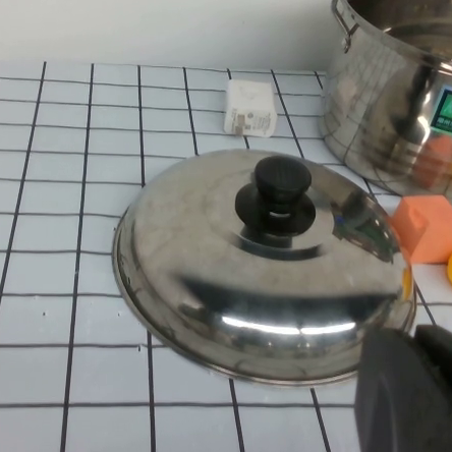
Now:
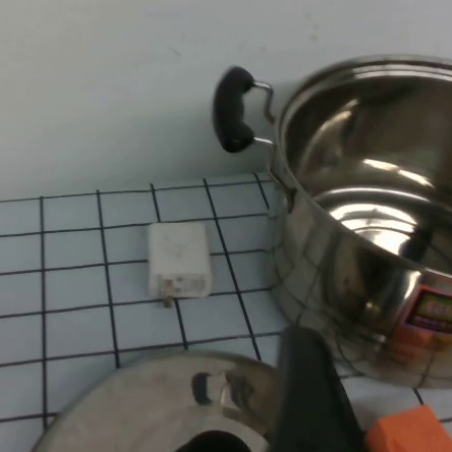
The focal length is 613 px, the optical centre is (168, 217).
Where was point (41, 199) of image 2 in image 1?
[138, 66]
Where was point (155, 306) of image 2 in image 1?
[228, 138]
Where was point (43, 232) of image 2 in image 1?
[140, 86]
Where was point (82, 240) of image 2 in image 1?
[171, 94]
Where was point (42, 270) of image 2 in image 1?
[139, 107]
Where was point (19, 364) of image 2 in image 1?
[123, 155]
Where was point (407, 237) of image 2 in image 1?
hidden
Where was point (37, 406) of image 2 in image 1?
[137, 179]
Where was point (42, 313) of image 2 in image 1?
[140, 130]
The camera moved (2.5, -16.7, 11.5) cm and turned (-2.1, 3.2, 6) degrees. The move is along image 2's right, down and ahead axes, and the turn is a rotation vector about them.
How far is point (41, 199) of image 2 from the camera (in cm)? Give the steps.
Match in image 1: (138, 66)
Lens distortion: small
With the camera's turn undone = (138, 66) rotated by (2.1, -3.2, -6) degrees = (86, 47)
Parallax in y = 47 - 199 = -152 px
Pixels from centre = 47 - 217 = -170 px
Depth = (focal length · move down - pixels from centre · move ahead) / parallax = (613 · (-16.7) - (-170) · 11.5) / (-152) = (-10237.1 - (-1955)) / (-152) = -8282.1 / (-152) = 54.5 cm
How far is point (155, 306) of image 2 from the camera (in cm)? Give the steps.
Match in image 1: (228, 138)
Lens distortion: small
With the camera's turn undone = (228, 138) rotated by (2.1, -3.2, -6) degrees = (184, 111)
Parallax in y = 111 - 306 = -195 px
Pixels from centre = 111 - 217 = -106 px
Depth = (focal length · move down - pixels from centre · move ahead) / parallax = (613 · (-16.7) - (-106) · 11.5) / (-195) = (-10237.1 - (-1219)) / (-195) = -9018.1 / (-195) = 46.2 cm
